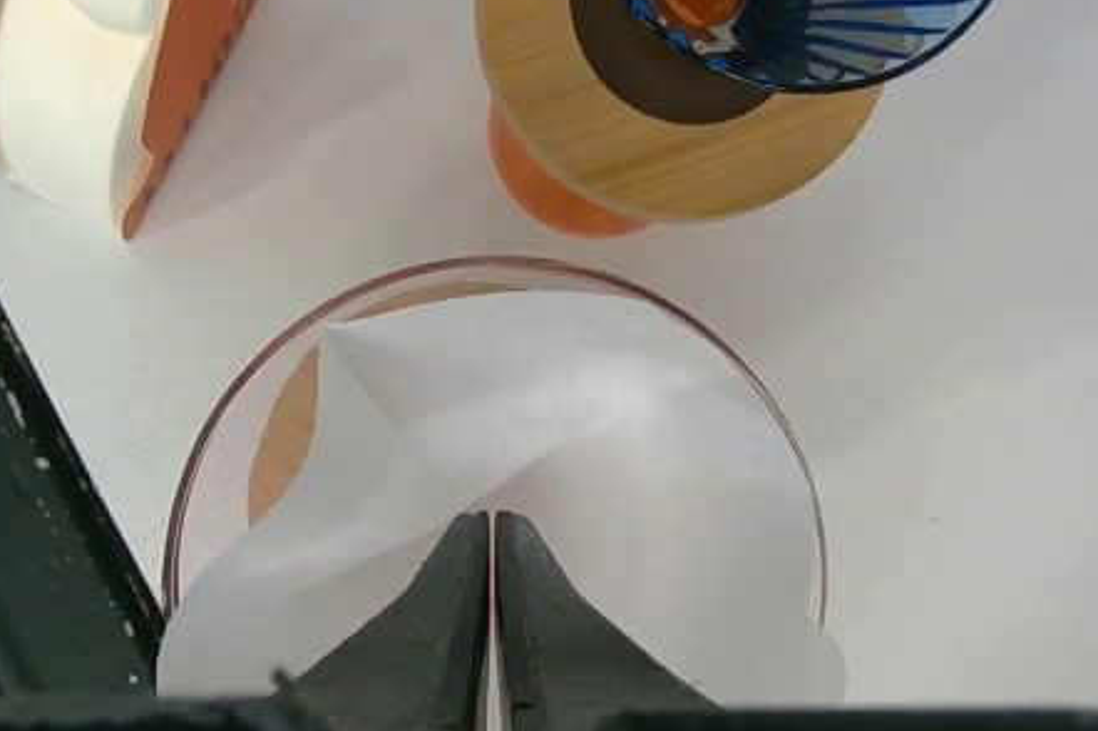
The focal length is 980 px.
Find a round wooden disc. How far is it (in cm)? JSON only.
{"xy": [654, 170], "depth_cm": 27.0}
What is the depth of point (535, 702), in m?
0.08
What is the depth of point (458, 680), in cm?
8.5
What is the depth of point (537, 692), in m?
0.08
